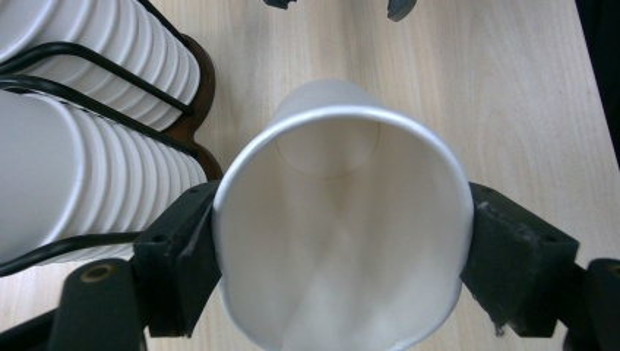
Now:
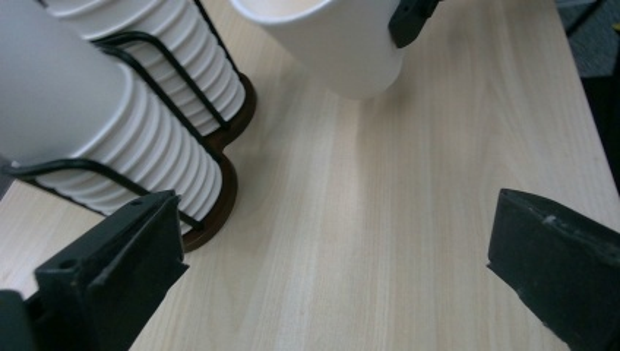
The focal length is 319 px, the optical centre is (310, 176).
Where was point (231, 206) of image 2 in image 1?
hidden
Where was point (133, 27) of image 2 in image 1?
[39, 39]
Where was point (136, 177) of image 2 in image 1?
[124, 226]
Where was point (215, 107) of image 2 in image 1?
[171, 95]
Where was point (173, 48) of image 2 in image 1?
[101, 48]
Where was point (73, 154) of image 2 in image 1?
[47, 239]
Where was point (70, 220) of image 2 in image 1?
hidden
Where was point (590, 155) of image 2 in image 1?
[582, 89]
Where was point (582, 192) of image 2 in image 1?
[575, 131]
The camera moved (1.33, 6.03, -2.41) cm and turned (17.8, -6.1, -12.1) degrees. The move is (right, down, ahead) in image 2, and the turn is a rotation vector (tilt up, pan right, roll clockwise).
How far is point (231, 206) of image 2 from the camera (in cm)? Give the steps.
In image 1: hidden, so can't triangulate
Estimated depth ~ 27.1 cm
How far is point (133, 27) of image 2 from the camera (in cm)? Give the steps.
In image 1: (39, 39)
Lens distortion: small
Corrected for the turn = (39, 39) rotated by (-17.8, 6.1, 12.1) degrees = (133, 110)
Shift in y = 110 - 27 = 83 px
Pixels from centre = 110 - 176 = -66 px
Depth = (focal length * move down - pixels from centre * move ahead) / shift = (319 * 6.03 - (-66) * (-2.41)) / 83 = (1923.57 - 159.06) / 83 = 1764.51 / 83 = 21.3 cm
